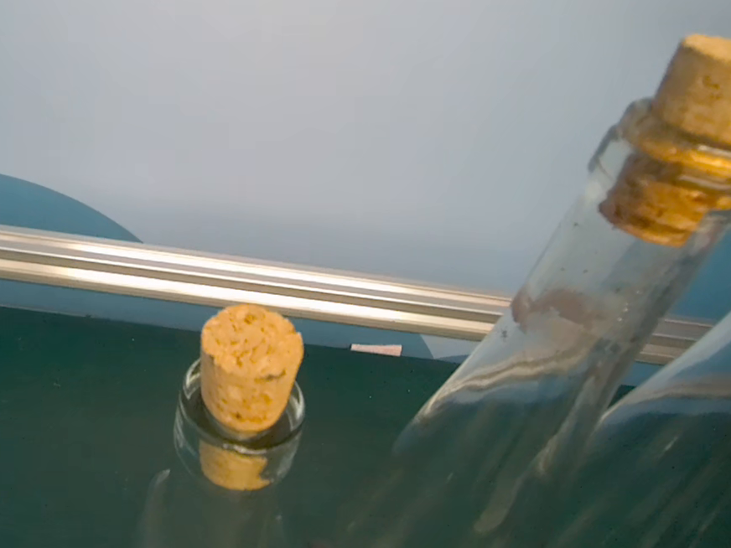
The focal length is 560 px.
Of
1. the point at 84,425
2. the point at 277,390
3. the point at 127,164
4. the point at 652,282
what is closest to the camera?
the point at 277,390

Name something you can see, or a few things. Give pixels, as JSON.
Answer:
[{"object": "corked bottle", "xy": [216, 529]}]

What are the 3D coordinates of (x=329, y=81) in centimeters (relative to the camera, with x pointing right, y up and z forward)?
(-2.9, 13.0, 41.2)

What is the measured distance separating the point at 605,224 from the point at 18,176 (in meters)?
0.412

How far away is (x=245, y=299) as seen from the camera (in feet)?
1.466

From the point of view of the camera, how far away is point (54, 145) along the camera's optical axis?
385mm

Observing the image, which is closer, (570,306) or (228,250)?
(570,306)

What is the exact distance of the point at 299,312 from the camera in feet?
1.528

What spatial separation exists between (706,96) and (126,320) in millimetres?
449

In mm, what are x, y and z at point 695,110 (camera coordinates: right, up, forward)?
(58, 30, 128)

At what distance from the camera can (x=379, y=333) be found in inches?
21.41

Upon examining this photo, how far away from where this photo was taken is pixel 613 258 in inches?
5.78

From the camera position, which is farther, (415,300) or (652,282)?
(415,300)

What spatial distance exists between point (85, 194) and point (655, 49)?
424 millimetres

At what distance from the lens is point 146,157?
0.411 metres

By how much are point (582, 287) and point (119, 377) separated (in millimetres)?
372

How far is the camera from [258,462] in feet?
0.424

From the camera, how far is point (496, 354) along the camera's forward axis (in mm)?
169
